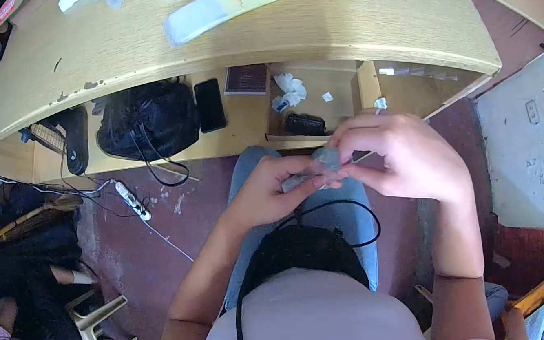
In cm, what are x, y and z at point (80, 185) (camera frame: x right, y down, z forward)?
(-114.9, 8.3, 117.4)

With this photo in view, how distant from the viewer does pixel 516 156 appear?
2.996ft

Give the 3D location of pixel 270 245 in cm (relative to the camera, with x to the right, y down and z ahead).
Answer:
(-0.3, 13.1, 42.5)

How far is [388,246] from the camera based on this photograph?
3.678 ft

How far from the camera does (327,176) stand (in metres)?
0.297

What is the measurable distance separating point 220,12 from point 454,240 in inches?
15.09

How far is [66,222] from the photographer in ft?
3.898

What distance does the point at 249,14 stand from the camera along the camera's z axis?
9.71 inches

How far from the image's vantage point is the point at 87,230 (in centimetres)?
122.7

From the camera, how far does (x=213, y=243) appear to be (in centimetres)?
30.6

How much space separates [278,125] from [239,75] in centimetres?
21.6

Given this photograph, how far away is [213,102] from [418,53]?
61.7 cm

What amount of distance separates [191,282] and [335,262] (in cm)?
24.8

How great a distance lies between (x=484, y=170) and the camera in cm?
122.9

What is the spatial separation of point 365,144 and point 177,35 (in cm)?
23.8

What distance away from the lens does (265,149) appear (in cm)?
67.1

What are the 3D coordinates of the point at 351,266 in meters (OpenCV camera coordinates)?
(0.143, 0.175, 0.413)
